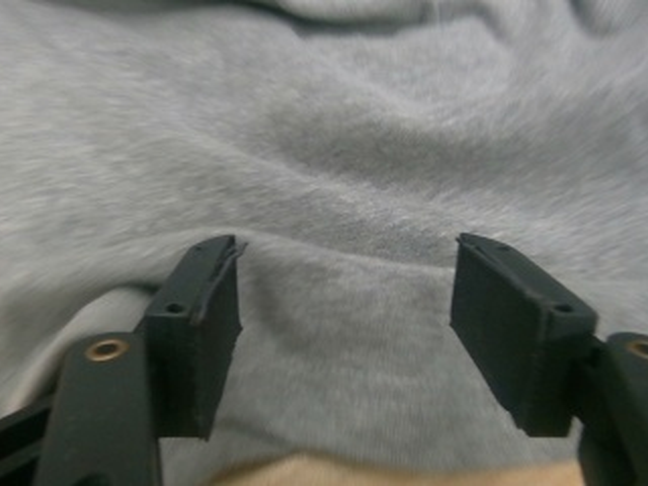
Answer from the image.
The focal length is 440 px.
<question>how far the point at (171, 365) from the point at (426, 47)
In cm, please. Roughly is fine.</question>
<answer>The straight-line distance between the point at (171, 365) and the point at (426, 47) is 15 cm.</answer>
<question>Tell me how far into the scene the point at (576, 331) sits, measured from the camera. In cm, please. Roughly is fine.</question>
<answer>The camera is separated from the point at (576, 331) by 7 cm.</answer>
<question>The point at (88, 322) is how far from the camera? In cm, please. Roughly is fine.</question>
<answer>Measured from the camera, the point at (88, 322) is 9 cm away.</answer>
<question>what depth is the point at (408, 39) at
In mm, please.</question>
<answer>The range from the camera to the point at (408, 39) is 168 mm.</answer>
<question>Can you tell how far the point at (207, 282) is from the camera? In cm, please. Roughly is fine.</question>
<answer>The camera is separated from the point at (207, 282) by 8 cm.</answer>
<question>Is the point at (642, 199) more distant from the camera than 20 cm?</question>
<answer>No</answer>
